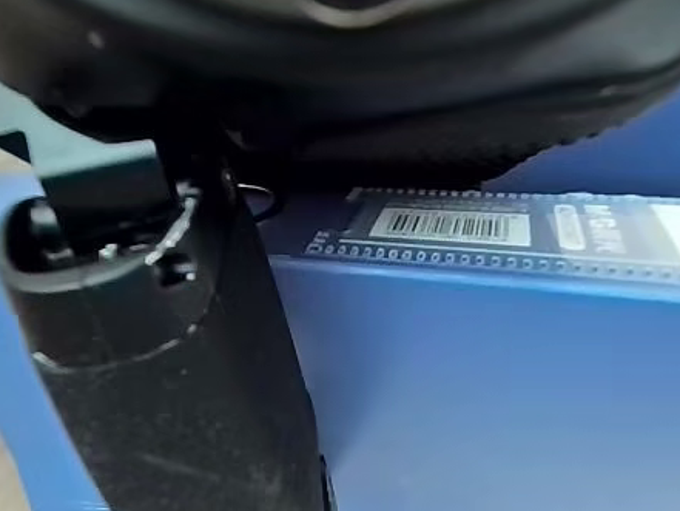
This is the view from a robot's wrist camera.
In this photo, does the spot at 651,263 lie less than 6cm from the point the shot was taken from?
No
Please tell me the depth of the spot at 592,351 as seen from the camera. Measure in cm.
About 8.9cm
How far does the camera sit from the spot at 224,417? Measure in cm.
About 6.2cm
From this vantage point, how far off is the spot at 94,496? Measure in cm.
About 12.4cm
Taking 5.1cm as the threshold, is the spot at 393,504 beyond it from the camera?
Yes
